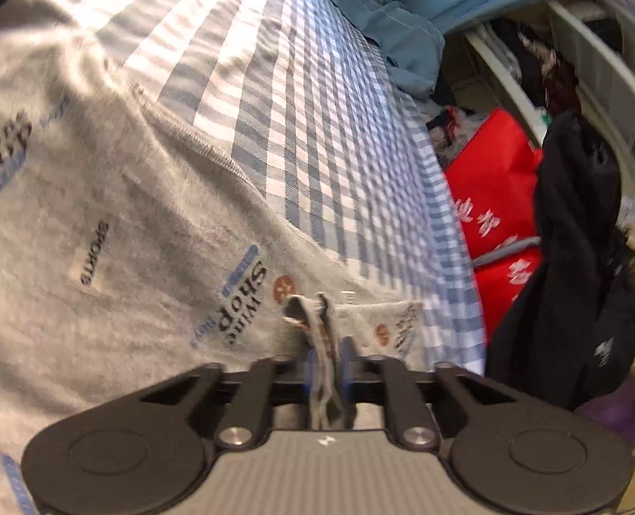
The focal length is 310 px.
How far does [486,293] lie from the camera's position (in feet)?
1.743

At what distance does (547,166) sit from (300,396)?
548 mm

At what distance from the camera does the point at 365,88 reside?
496 mm

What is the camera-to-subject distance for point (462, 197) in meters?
0.594

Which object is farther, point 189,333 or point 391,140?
point 391,140

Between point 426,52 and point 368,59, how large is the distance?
42.8 cm

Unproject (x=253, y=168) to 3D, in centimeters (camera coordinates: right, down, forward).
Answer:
(-3.9, -5.4, 18.3)

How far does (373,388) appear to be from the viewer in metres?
0.091

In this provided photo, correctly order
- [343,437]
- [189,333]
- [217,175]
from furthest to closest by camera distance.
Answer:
[217,175] → [189,333] → [343,437]

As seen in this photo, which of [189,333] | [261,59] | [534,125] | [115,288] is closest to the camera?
[115,288]

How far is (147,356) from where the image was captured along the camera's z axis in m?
0.097

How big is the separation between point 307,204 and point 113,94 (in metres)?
0.152

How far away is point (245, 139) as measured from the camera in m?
0.186

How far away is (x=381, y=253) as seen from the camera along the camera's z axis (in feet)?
0.967

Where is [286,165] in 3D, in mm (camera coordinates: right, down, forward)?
(-22, -65, 214)

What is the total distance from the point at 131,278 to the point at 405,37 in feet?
3.724

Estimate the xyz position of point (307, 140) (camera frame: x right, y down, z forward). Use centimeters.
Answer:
(-0.9, -9.9, 25.3)

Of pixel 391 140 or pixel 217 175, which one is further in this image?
pixel 391 140

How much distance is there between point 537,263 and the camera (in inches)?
17.98

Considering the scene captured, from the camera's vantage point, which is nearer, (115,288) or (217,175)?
(115,288)

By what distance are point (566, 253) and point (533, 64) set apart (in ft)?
3.044

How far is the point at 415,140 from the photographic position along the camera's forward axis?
0.655 meters

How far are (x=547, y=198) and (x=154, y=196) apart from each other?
0.550m
